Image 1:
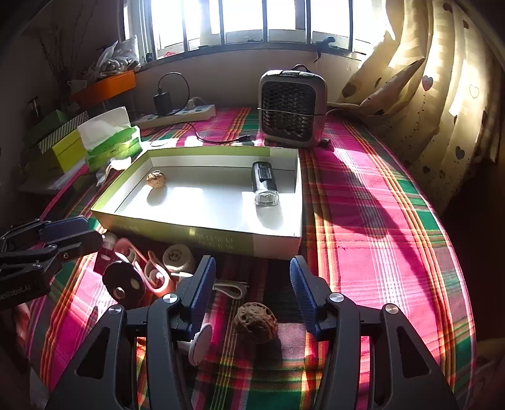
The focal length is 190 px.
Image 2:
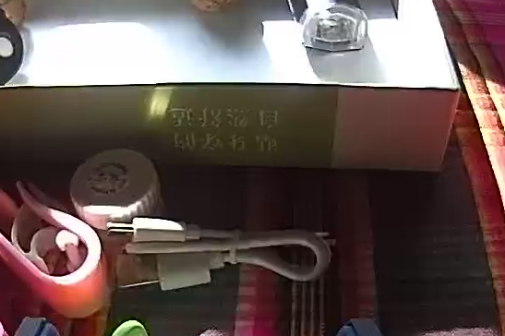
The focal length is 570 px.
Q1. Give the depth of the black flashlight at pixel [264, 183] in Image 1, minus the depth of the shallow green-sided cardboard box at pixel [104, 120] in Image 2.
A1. 1.5 in

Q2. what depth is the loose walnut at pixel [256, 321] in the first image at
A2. 4.3 in

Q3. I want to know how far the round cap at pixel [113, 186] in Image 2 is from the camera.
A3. 6.6 in

